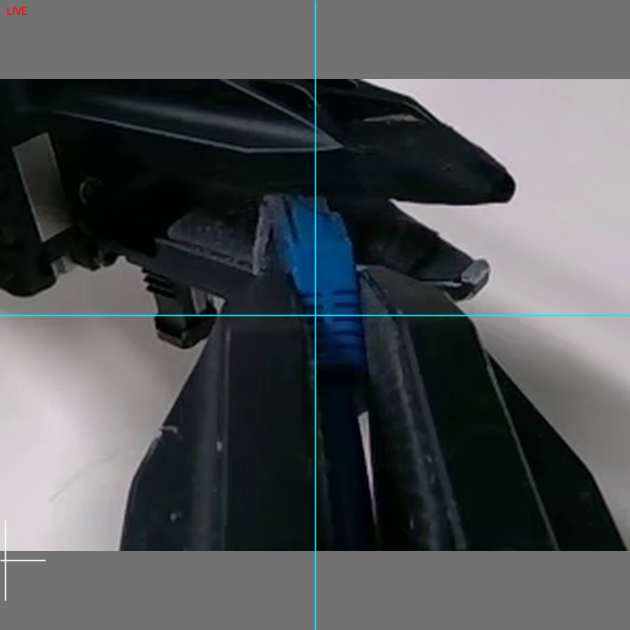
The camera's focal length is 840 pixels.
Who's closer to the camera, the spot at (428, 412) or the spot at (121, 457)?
The spot at (428, 412).
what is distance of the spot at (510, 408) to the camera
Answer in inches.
Approx. 3 inches.
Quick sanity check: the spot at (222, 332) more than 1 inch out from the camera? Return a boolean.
True
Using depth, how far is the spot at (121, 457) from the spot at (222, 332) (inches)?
Approx. 6 inches.
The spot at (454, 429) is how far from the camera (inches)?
Approx. 3 inches.
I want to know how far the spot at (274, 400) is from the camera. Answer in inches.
Approx. 3 inches.
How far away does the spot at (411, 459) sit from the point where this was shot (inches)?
Approx. 3 inches.
